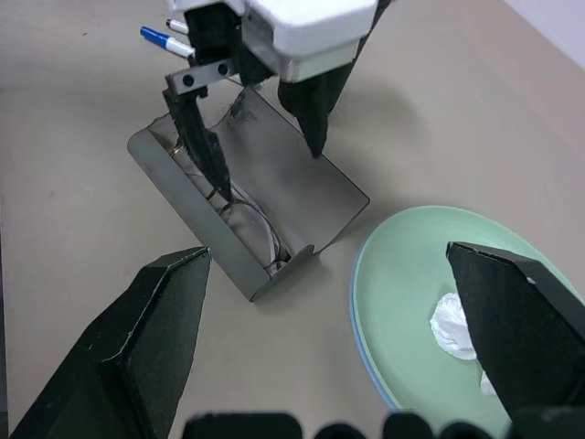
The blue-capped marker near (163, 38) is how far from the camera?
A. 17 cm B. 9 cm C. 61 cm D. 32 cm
D
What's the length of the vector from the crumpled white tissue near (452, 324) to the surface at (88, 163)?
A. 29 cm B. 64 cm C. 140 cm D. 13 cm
A
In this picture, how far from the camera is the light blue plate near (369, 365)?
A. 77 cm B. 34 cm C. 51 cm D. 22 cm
D
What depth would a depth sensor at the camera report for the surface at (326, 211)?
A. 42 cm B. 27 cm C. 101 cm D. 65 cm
B
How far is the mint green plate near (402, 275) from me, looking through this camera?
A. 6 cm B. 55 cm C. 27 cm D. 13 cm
C
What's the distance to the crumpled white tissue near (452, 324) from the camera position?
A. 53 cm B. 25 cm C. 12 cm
B
